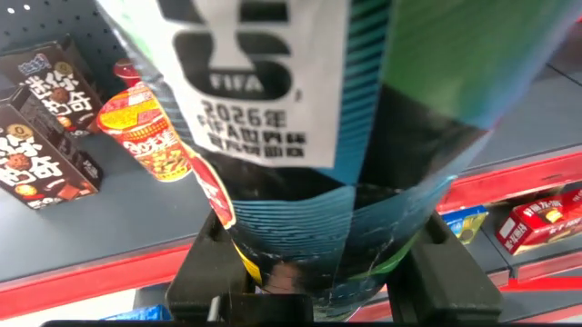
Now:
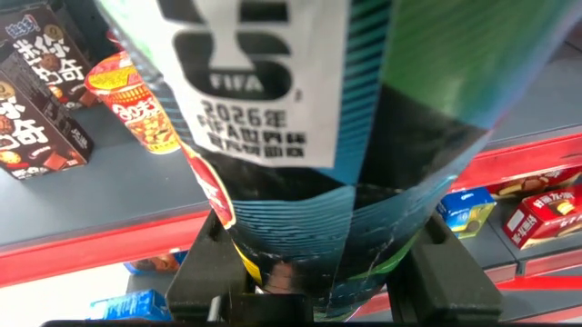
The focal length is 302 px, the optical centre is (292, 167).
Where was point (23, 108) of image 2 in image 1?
[40, 147]
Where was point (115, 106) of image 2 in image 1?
[125, 143]
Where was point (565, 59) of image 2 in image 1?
[546, 81]
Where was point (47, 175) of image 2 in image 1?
[61, 205]
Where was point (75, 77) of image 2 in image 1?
[83, 108]
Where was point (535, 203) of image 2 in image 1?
[525, 212]
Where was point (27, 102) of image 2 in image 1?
[44, 141]
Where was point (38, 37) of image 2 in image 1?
[49, 73]
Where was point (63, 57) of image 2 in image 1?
[72, 90]
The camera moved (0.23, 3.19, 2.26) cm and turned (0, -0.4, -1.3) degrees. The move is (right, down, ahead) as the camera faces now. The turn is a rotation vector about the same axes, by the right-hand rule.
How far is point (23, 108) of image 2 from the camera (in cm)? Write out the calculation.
Match in image 1: (40, 147)
Lens distortion: small
With the camera's turn undone = (40, 147) rotated by (0, 0.4, 1.3) degrees = (44, 141)
Parallax in y = 141 - 108 = 33 px
Pixels from centre = 141 - 167 = -26 px
Depth = (focal length * move down - pixels from centre * move ahead) / parallax = (302 * 3.19 - (-26) * 2.26) / 33 = (963.38 - (-58.76)) / 33 = 1022.14 / 33 = 31.0 cm
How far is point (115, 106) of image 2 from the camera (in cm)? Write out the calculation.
Match in image 1: (125, 143)
Lens distortion: small
With the camera's turn undone = (125, 143) rotated by (0, 0.4, 1.3) degrees = (128, 139)
Parallax in y = 139 - 106 = 33 px
Pixels from centre = 139 - 167 = -28 px
Depth = (focal length * move down - pixels from centre * move ahead) / parallax = (302 * 3.19 - (-28) * 2.26) / 33 = (963.38 - (-63.28)) / 33 = 1026.66 / 33 = 31.1 cm
